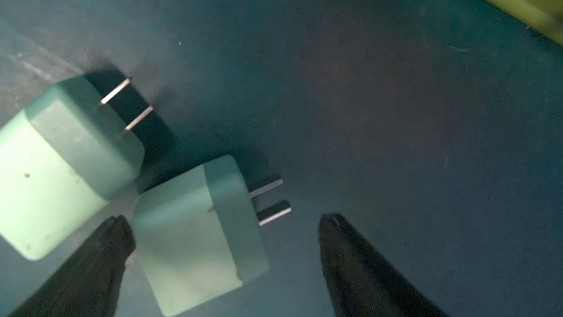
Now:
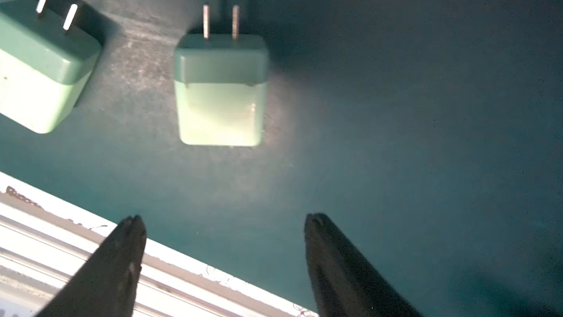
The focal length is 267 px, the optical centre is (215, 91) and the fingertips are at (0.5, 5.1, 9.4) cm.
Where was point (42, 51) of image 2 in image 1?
[97, 154]
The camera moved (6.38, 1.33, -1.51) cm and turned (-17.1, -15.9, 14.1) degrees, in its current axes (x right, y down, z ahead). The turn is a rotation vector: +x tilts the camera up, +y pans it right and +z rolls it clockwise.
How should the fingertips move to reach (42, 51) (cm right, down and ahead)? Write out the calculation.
Same point in image 1: (97, 154)
Lens distortion: small
Corrected for the turn = (97, 154) rotated by (17.1, 15.9, -14.1) degrees = (187, 87)
Shift in x = 187 − 42 = 145 px
Pixels from centre = 187 − 215 = -28 px
Depth = (focal length × move right − pixels from centre × move ahead) / shift = (267 × 6.38 − (-28) × (-1.51)) / 145 = (1703.46 − 42.28) / 145 = 1661.18 / 145 = 11.5 cm
Right of the camera = (x − centre x) × depth / focal length = (42 − 215) × 11.5 / 267 = -7.5 cm
Down from the camera = (y − centre y) × depth / focal length = (51 − 91) × 11.5 / 267 = -1.7 cm
From the fingertips = (right, down, depth) − fingertips = (-7.5, -1.7, 11.5) − (0.5, 5.1, 9.4) = (-8.0, -6.8, 2.1) cm
Between the fingers? no
